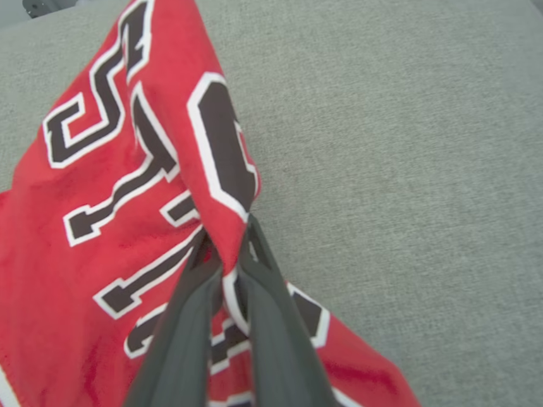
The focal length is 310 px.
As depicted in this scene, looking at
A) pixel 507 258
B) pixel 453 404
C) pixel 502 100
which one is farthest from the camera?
pixel 502 100

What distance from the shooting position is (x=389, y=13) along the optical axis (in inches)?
9.14

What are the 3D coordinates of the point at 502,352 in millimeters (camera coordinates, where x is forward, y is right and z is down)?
(153, 101, 66)

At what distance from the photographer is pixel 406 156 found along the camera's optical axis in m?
0.187

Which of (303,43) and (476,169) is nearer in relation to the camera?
(476,169)

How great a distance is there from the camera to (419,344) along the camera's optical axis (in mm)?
154

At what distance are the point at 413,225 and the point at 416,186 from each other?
22 millimetres

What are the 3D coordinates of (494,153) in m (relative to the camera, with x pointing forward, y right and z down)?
(0.187, 0.120, -0.027)

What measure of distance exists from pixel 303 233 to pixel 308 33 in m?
0.145

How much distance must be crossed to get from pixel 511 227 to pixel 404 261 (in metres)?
0.056

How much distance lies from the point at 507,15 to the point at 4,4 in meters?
0.691

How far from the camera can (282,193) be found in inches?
6.92

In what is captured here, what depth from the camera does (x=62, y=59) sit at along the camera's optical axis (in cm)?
21.0

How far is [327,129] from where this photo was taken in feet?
0.627

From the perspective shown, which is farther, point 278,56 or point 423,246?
point 278,56

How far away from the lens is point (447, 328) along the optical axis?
0.513 feet

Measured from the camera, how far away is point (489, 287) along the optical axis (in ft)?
0.534

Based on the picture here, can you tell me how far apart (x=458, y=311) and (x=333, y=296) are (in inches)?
2.22

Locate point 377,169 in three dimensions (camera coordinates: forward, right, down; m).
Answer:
(0.184, 0.058, -0.019)

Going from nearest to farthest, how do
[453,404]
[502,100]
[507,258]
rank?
1. [453,404]
2. [507,258]
3. [502,100]

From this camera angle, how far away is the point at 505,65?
21.1 centimetres

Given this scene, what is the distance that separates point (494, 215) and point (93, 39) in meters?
0.284

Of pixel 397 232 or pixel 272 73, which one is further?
pixel 272 73
